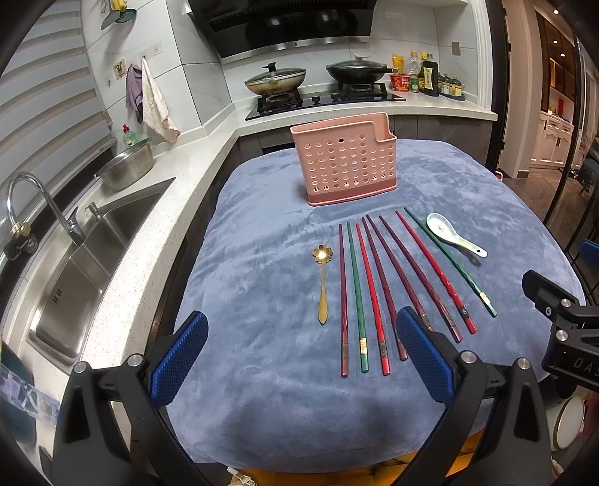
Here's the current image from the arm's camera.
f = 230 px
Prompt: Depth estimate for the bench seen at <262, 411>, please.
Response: 7.7 inches

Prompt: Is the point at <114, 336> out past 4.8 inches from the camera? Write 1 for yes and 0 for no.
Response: 1

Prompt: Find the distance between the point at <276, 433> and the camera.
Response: 6.9 inches

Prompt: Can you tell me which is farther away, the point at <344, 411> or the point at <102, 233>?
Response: the point at <102, 233>

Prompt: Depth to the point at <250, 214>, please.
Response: 18.1 inches

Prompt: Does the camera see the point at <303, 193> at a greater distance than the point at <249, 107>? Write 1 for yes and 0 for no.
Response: 0

